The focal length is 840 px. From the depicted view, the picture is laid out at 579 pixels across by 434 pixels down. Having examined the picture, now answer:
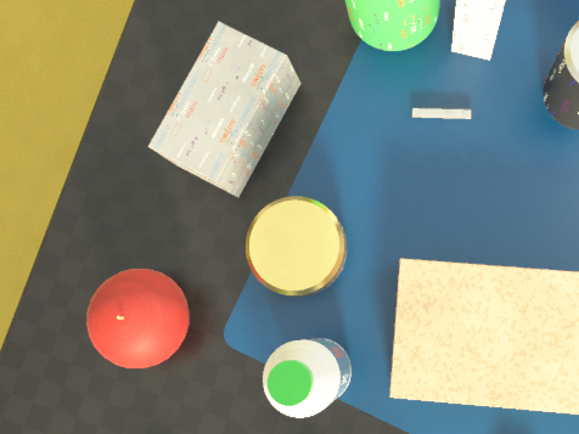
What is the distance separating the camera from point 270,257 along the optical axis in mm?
714

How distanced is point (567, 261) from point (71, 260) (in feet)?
1.448

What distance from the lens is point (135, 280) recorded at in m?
0.699

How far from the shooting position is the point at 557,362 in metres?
0.650

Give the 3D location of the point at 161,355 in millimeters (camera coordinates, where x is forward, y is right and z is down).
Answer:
(701, -104, 113)

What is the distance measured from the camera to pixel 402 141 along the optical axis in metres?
0.745

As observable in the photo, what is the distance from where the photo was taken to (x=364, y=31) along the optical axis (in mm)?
724

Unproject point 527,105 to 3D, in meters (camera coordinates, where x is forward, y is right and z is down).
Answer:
(0.731, 0.212, -0.100)

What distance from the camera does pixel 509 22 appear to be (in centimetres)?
74.3

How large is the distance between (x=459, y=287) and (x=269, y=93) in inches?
8.75

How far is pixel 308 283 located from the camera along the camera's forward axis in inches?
27.80

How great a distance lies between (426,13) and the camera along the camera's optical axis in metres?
0.690

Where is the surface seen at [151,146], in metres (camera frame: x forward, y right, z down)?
(0.693, -0.112, -0.057)

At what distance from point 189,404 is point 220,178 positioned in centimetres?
20.5

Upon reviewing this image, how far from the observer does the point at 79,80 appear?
1620 mm
